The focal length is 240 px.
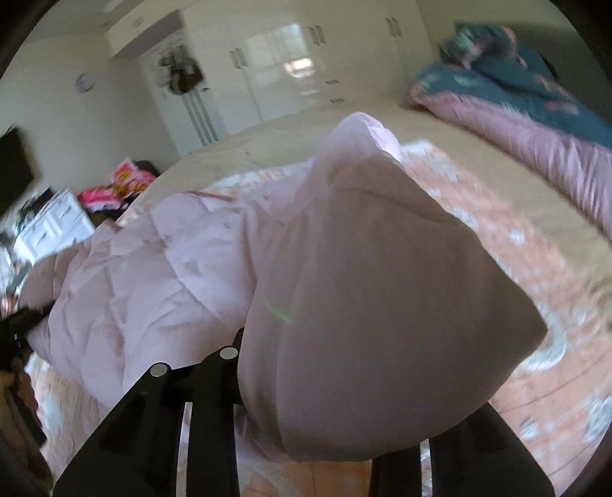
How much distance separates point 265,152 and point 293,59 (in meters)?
1.79

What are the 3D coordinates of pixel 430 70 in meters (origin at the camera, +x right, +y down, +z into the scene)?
(0.532, -0.765, 0.664)

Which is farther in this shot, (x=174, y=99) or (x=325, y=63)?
(x=174, y=99)

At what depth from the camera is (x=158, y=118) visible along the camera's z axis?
2362 millimetres

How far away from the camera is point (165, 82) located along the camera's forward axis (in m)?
2.03

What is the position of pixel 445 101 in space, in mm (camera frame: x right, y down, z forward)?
(449, -476, 534)

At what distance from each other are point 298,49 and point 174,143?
6.994 ft

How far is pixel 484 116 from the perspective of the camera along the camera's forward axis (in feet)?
1.32

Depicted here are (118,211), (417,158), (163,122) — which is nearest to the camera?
(417,158)

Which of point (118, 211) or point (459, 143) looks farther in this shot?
point (118, 211)

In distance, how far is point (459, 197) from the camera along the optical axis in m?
0.29

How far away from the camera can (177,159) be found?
9.160 feet

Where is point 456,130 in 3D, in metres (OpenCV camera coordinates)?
(0.456, -0.362, 0.527)

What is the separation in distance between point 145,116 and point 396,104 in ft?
9.49

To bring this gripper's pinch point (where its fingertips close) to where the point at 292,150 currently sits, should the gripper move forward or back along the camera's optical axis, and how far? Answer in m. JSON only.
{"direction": "forward", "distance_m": 0.521}

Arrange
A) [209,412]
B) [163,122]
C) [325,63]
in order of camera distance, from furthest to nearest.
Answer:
[163,122] → [325,63] → [209,412]

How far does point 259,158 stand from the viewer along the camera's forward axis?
2.226ft

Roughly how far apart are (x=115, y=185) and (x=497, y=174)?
2.38 meters

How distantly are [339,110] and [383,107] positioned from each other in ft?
0.76

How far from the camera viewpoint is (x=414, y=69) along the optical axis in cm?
165.7

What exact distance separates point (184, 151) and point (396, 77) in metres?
2.86

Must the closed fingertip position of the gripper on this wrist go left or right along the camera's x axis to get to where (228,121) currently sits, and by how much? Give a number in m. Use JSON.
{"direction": "left", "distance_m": 0.806}

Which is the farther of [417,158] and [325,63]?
[325,63]

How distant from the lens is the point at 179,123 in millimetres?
2516

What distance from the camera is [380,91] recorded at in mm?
1867

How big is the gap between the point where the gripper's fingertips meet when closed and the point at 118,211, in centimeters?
177.0

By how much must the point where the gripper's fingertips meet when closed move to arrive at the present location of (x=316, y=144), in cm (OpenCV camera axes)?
(3.5, -34.7, 51.0)
